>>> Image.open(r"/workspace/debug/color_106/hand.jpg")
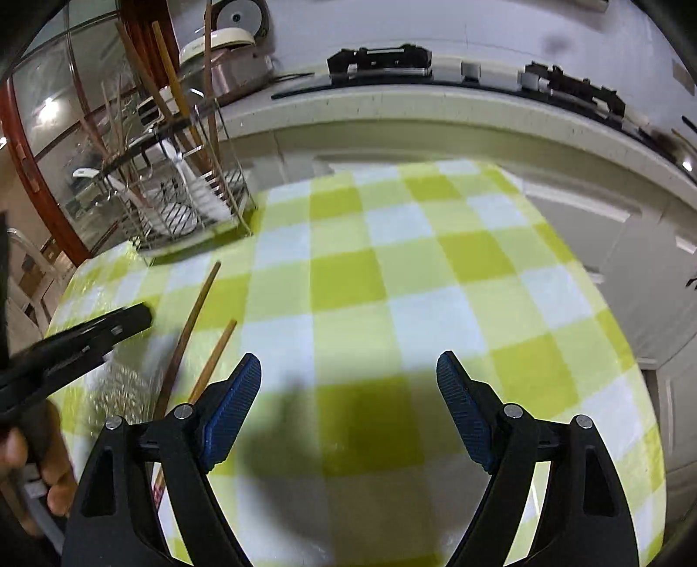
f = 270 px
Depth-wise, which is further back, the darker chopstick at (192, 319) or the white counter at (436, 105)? The white counter
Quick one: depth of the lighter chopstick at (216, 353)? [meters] 0.184 m
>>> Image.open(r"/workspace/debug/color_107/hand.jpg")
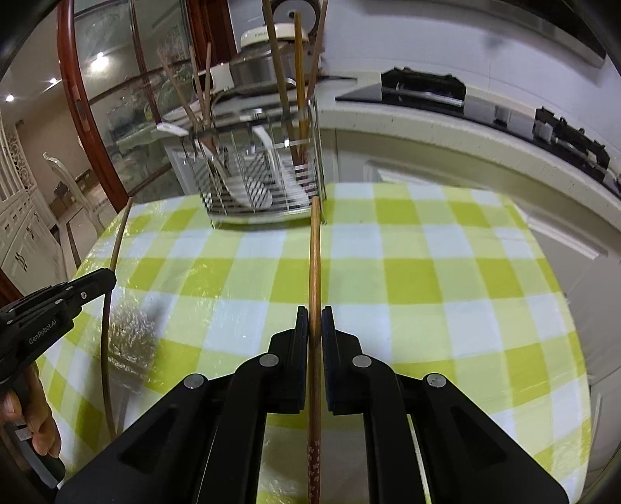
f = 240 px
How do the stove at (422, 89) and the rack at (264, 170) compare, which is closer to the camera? The rack
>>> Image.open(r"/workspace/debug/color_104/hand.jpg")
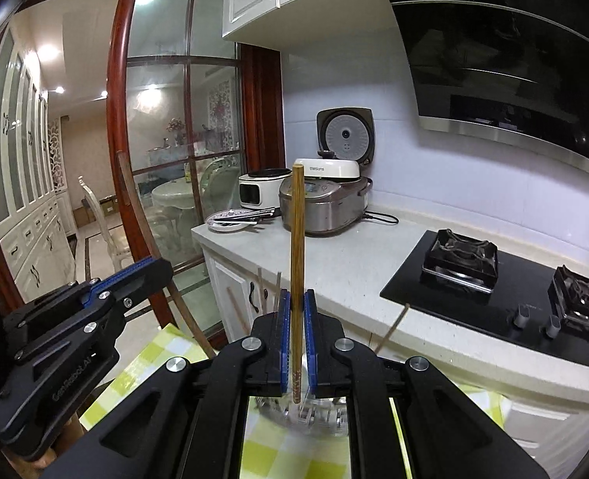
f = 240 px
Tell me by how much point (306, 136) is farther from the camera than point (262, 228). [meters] 0.209 m
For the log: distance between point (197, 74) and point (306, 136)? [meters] 0.626 m
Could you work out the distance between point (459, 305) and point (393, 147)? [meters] 0.661 m
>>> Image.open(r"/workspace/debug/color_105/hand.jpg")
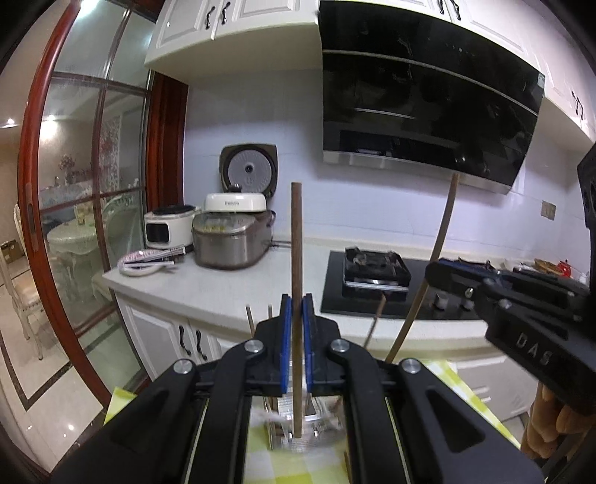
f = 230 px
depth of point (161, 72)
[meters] 0.690 m
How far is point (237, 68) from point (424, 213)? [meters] 1.078 m
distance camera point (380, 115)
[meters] 0.661 m
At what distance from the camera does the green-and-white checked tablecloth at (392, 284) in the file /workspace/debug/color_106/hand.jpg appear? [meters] 0.203 m
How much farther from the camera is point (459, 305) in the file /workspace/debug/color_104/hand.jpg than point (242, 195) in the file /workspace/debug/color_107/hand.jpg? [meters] 0.153 m
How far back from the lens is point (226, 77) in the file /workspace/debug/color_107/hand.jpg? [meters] 0.684 m
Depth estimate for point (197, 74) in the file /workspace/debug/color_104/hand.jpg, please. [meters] 0.862 m
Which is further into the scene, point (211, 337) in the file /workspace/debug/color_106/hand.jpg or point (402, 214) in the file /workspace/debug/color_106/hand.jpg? Point (402, 214) in the file /workspace/debug/color_106/hand.jpg
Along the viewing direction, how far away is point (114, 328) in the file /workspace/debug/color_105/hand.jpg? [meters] 0.806 m
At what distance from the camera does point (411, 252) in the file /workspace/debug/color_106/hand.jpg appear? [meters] 0.222 m
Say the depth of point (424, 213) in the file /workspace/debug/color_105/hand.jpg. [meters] 0.916 m
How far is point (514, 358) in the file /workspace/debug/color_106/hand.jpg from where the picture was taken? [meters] 0.149 m
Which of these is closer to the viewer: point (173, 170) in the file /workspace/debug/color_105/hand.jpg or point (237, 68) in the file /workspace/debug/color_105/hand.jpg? Point (237, 68) in the file /workspace/debug/color_105/hand.jpg
